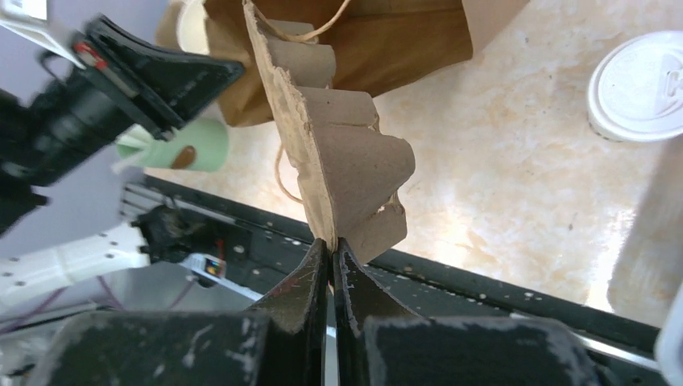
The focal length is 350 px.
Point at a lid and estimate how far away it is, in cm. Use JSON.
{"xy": [636, 80], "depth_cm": 28.5}
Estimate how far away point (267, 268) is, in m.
0.61
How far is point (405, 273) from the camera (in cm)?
50.2
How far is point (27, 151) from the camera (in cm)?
27.4
